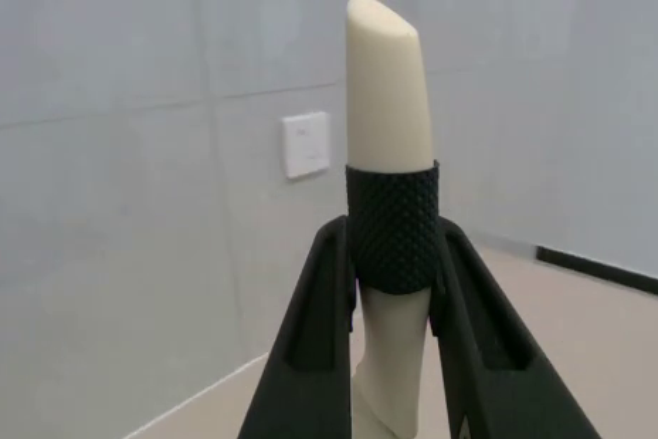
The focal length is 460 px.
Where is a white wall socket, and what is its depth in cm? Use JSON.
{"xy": [307, 128], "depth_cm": 62.9}
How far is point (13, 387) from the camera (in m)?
0.462
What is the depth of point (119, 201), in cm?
48.7
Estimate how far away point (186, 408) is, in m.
0.627
